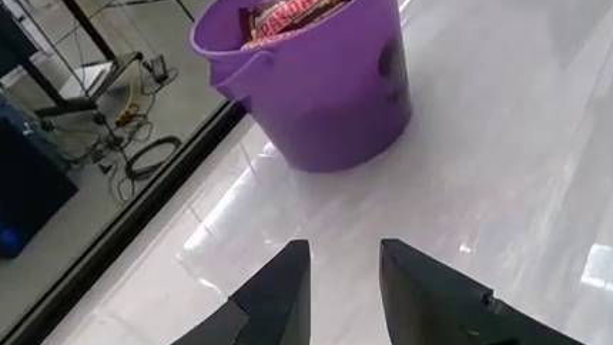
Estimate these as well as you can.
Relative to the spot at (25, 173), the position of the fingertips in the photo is lower.
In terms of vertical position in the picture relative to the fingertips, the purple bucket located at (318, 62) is further up.
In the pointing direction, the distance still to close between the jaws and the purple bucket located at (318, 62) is 18 centimetres.
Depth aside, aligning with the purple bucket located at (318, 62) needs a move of 0 centimetres to the left and 3 centimetres up.
